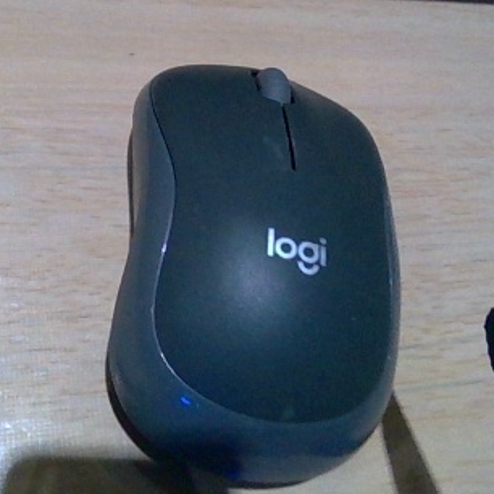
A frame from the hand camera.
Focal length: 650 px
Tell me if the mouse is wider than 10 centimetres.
No.

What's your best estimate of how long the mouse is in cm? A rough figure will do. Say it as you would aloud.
Nine centimetres.

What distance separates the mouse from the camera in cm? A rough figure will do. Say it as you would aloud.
Eleven centimetres.

